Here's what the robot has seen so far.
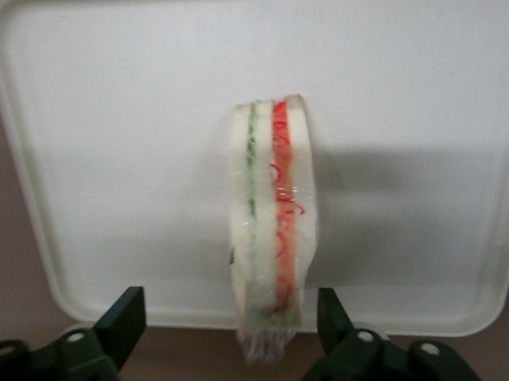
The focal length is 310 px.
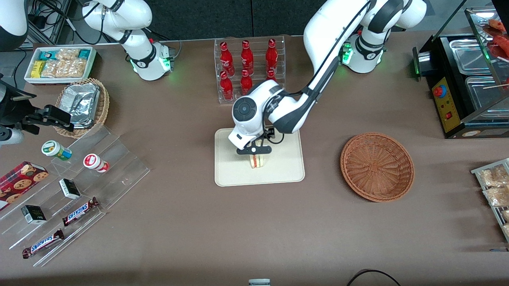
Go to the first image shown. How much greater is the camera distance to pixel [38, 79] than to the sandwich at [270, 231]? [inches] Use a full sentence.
Measured from the camera, pixel [38, 79] sits behind the sandwich at [270, 231] by 2.4 in.

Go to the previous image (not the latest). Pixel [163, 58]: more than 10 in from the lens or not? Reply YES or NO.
NO

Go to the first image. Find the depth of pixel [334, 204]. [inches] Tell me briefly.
The distance from the camera to pixel [334, 204] is 9.3 in.

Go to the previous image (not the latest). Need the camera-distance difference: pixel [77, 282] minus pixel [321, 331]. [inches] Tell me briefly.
The range offset of pixel [77, 282] beyond pixel [321, 331] is 5.6 in.

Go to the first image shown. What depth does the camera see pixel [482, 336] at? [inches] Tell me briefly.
From the lens, pixel [482, 336] is about 10.2 in away.

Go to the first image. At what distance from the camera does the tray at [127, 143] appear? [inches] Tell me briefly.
The scene depth at the tray at [127, 143] is 9.3 in.

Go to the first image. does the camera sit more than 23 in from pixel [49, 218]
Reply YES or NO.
NO

